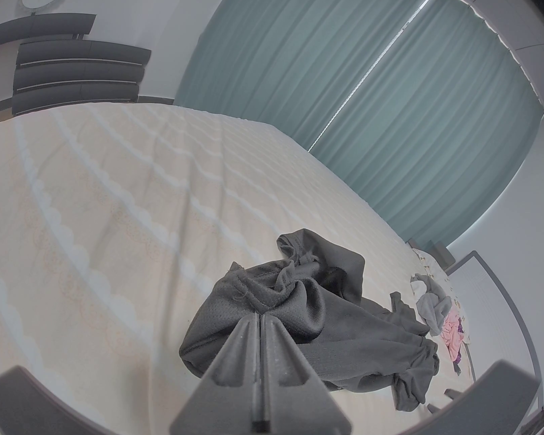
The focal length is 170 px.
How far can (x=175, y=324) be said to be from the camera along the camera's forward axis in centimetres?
10.7

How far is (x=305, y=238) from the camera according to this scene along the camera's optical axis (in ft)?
0.814

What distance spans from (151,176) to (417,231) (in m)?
2.006

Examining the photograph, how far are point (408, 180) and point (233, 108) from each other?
170.9 cm

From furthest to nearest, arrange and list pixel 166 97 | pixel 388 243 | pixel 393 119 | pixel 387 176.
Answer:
pixel 166 97, pixel 387 176, pixel 393 119, pixel 388 243

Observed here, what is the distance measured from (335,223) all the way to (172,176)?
393 mm

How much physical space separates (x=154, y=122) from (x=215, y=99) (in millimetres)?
1603

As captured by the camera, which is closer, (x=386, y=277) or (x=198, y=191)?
(x=198, y=191)

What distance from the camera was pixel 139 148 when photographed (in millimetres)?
223

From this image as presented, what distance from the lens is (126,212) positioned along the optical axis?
0.470 feet

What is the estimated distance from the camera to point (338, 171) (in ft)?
4.809

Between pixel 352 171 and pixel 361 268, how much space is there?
143.0 cm

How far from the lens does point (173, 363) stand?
8.6 cm

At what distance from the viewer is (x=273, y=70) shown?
1268 mm

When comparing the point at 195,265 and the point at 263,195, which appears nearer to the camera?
the point at 195,265

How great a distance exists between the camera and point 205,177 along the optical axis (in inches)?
10.41

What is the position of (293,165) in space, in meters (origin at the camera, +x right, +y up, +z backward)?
(0.078, 0.189, -0.629)

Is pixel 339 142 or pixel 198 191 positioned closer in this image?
pixel 198 191

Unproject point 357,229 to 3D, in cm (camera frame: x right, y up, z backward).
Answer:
(28.5, -3.6, -55.2)

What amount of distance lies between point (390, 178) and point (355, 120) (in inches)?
22.37

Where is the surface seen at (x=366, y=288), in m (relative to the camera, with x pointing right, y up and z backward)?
(0.194, -0.141, -0.313)

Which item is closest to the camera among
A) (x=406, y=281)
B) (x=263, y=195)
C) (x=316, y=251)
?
(x=316, y=251)

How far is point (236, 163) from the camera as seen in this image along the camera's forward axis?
36.7cm
